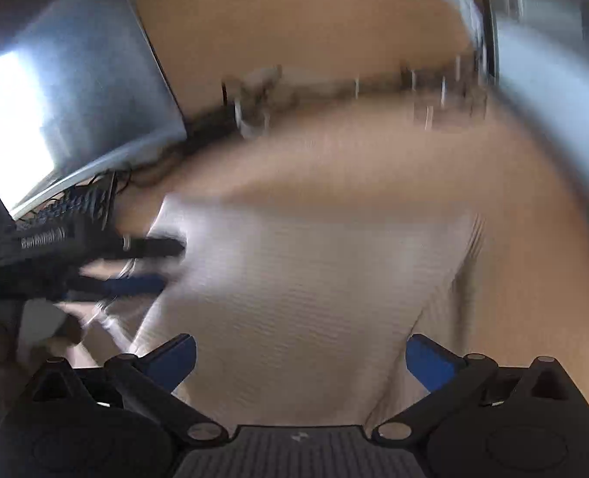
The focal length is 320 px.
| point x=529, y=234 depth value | 207 mm |
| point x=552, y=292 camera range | 171 mm |
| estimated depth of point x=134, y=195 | 454 mm |
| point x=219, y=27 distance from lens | 392 mm |
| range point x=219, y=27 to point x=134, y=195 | 283 mm |
